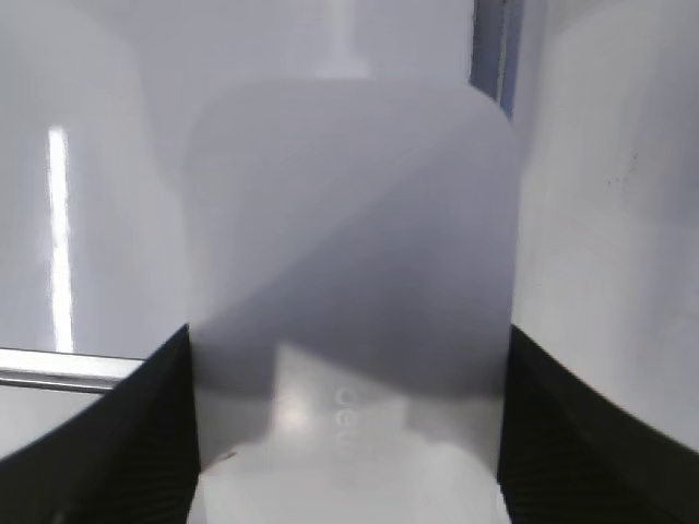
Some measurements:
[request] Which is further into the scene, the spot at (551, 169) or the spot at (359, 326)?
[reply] The spot at (551, 169).
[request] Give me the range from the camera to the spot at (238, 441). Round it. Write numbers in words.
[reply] Four inches.
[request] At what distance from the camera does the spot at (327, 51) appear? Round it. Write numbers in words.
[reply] Nine inches.
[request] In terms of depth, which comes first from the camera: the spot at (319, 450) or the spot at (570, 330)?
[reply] The spot at (319, 450).
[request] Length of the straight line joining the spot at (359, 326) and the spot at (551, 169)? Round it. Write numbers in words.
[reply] Six inches.
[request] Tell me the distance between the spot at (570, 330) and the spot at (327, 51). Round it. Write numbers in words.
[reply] Six inches.
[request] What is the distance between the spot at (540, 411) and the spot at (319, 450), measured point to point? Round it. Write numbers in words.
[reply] Two inches.
